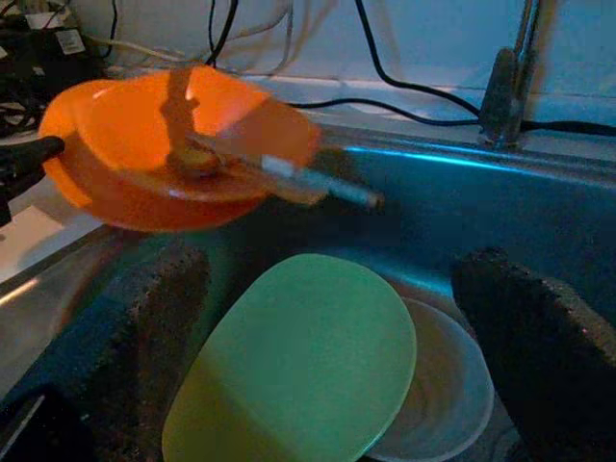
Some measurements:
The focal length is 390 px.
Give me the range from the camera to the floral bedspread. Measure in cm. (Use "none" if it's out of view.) none
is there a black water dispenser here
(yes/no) No.
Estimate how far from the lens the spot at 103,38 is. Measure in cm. 65.6
